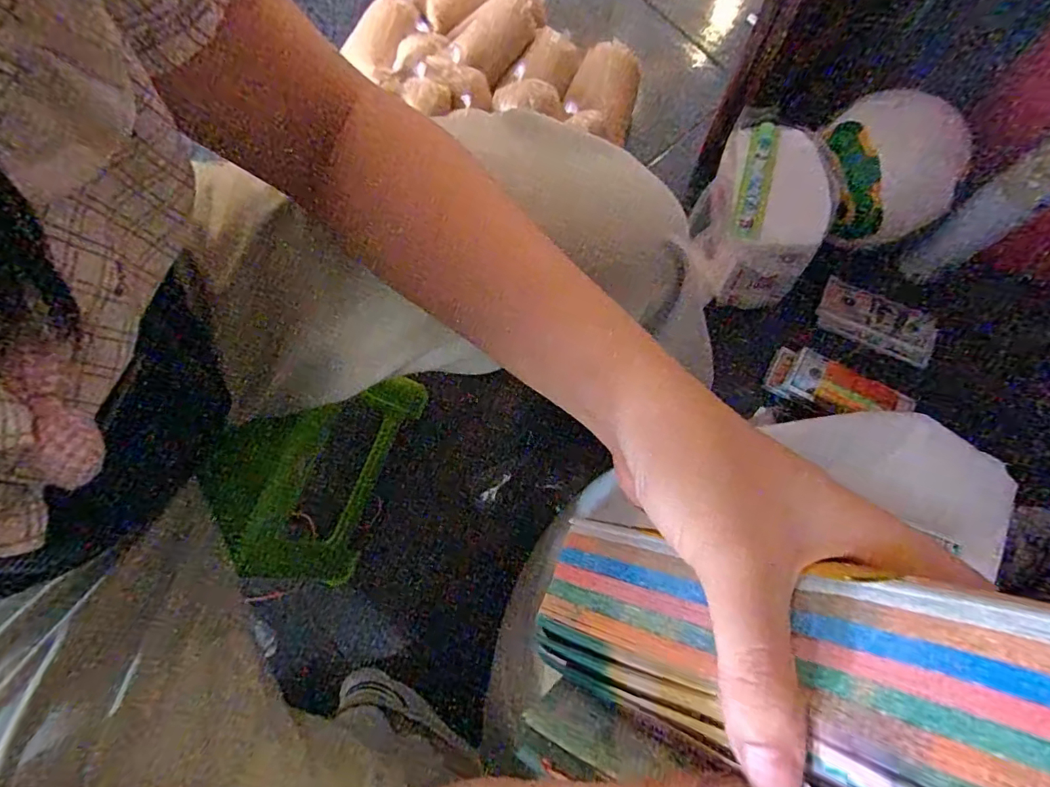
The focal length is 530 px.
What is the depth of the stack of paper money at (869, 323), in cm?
74.9
